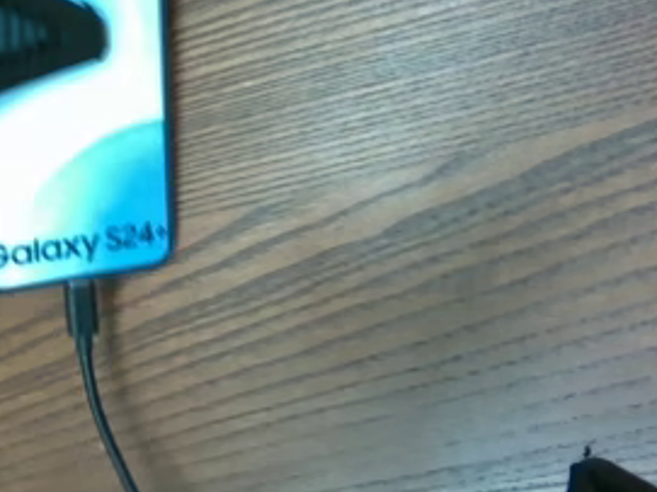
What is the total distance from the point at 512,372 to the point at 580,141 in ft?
0.28

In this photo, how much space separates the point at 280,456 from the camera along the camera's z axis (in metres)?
0.32

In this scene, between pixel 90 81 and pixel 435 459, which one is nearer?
pixel 90 81

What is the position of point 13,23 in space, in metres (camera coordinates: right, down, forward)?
(-0.100, -0.071, 0.234)

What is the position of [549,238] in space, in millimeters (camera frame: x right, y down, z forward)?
(76, -3, 296)

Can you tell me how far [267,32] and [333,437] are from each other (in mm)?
158

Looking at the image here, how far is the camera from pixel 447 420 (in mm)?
309

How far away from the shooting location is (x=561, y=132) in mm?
291

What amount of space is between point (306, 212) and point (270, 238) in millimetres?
18

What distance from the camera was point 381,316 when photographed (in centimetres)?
30.6

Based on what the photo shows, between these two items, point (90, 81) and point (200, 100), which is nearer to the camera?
point (90, 81)

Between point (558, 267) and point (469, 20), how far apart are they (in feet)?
0.30

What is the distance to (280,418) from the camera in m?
0.32

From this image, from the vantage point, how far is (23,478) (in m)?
0.33

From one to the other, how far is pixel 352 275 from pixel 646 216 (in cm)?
10.1

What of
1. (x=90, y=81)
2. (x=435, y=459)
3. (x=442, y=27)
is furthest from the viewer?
(x=435, y=459)

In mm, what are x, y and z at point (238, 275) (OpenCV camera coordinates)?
(-36, 11, 310)

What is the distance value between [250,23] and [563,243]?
0.14 meters

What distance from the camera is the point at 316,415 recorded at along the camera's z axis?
314mm

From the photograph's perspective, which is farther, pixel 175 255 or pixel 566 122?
pixel 175 255

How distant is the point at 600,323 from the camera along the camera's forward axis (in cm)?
29.8

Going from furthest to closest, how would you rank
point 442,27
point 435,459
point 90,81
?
1. point 435,459
2. point 442,27
3. point 90,81

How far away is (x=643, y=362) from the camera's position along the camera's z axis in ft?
0.98
